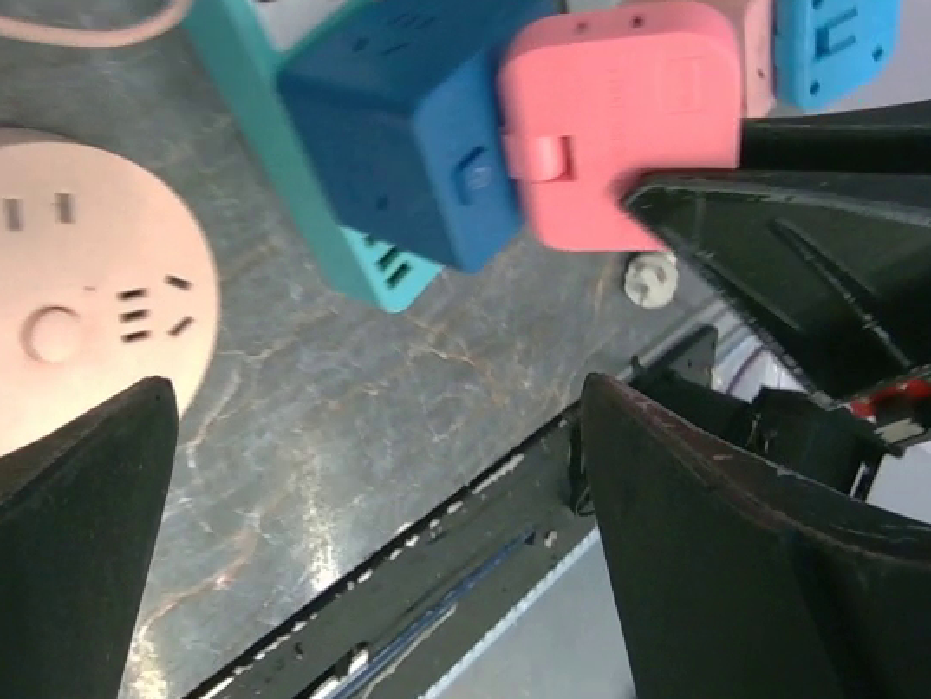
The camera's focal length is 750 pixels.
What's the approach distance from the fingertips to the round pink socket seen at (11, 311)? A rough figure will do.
4cm
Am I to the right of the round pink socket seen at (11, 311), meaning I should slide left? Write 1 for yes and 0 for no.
1
